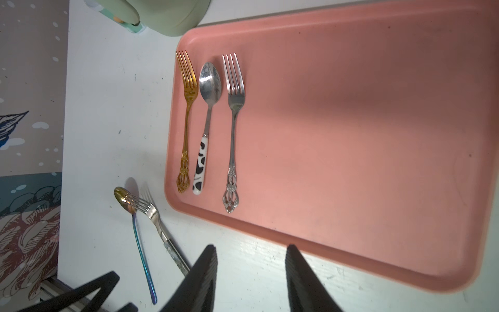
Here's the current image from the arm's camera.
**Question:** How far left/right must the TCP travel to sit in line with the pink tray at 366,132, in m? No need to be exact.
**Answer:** Should be 0.13 metres to the right.

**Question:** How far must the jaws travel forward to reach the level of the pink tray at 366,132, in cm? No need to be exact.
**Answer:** Approximately 13 centimetres.

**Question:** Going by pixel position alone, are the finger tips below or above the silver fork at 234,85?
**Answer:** In the camera image, the finger tips are below the silver fork at 234,85.

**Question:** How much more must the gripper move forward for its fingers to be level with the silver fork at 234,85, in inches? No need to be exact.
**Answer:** Approx. 8 inches.

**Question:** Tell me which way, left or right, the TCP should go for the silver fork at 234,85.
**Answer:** Easy: left.

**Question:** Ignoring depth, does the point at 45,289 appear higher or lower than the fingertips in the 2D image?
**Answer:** The point at 45,289 is lower in the 2D image.

